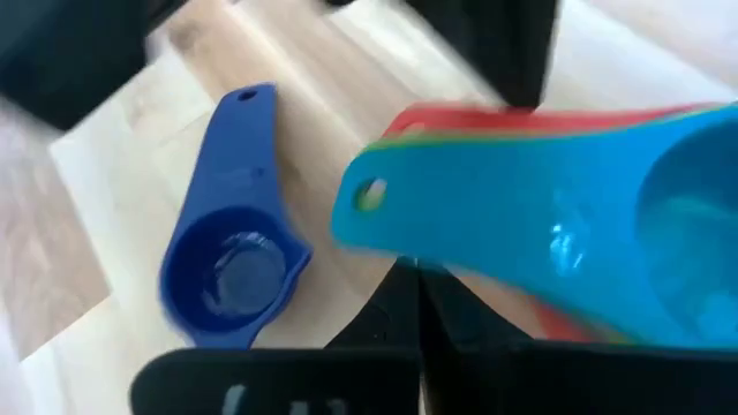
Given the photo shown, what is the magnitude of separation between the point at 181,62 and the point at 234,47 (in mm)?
33

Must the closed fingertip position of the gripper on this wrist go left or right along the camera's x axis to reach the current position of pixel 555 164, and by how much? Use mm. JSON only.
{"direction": "right", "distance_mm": 32}

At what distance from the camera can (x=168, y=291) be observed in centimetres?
13.7

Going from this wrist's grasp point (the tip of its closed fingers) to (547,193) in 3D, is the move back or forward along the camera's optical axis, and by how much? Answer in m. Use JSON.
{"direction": "back", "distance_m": 0.022}

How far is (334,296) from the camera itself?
0.489ft

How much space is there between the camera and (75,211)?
0.611 feet

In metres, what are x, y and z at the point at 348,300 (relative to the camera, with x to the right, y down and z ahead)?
(-0.011, 0.036, 0.148)

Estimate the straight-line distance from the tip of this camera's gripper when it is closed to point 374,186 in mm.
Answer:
28

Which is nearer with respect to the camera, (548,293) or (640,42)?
(548,293)

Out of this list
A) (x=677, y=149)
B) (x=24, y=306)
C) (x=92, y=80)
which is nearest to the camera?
(x=92, y=80)

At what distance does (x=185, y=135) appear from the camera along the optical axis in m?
0.194

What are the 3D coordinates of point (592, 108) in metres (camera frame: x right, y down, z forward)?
(0.094, -0.044, 0.163)

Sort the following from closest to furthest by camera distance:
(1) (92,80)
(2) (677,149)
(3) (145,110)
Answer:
(1) (92,80)
(2) (677,149)
(3) (145,110)

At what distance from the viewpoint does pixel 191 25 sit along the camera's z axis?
22.8 centimetres

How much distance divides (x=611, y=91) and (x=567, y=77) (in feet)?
0.064

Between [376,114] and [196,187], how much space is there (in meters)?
0.087

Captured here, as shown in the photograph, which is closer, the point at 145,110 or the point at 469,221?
the point at 469,221

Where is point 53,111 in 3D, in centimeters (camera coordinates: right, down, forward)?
(-5.8, -1.8, 6.6)

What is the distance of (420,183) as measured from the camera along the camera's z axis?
101mm

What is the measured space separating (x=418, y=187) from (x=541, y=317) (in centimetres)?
7.3

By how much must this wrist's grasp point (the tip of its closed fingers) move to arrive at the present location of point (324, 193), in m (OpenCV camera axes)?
(-0.034, -0.026, 0.059)

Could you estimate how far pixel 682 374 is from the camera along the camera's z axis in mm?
34

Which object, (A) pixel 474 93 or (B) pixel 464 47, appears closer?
(B) pixel 464 47

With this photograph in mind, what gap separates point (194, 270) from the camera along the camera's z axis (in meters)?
0.147

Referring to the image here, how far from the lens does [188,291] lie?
0.143 meters

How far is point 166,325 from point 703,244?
187mm
